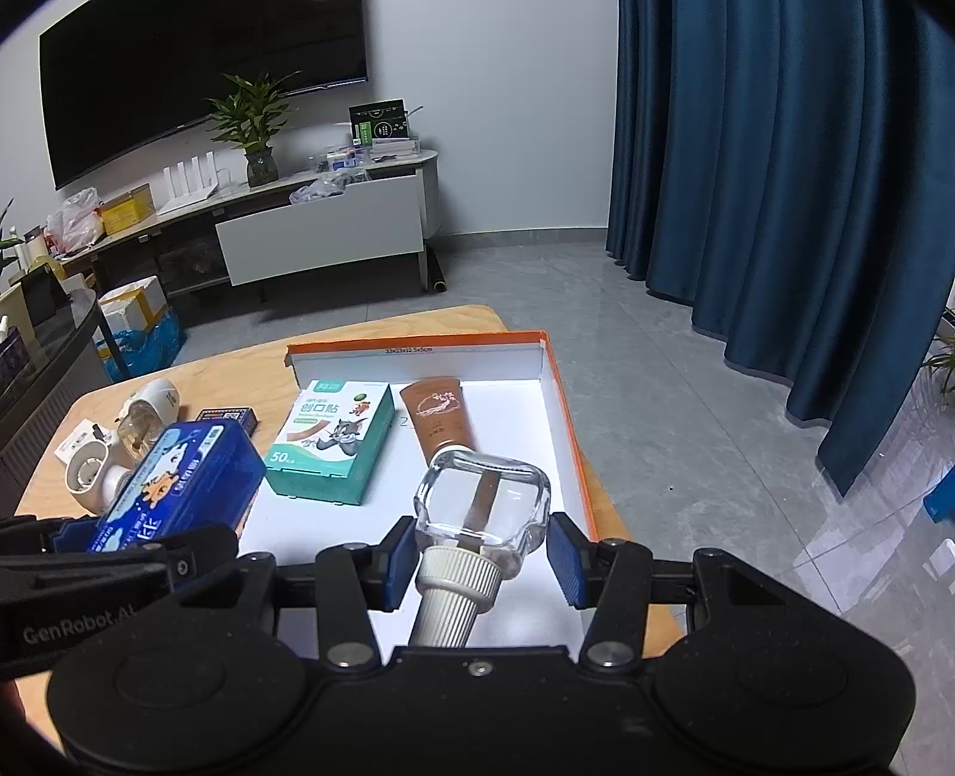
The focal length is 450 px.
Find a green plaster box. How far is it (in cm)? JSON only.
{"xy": [323, 456], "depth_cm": 27.8}
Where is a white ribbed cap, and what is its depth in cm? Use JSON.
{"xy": [459, 583], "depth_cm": 11.1}
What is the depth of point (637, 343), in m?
1.140
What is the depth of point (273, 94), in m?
0.994
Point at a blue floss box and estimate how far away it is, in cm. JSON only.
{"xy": [200, 475], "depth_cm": 15.0}
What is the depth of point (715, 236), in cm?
100.2
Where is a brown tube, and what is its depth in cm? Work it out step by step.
Pixel: (433, 400)
Edge pixels: (414, 425), (465, 409)
Span in pixels = √((465 - 414)² + (425 - 409)²) = 53 px
True span ≈ 3.9 cm
Distance from the camera = focal length × true span / span in pixels = 450 × 3.9 / 53 = 33.1 cm
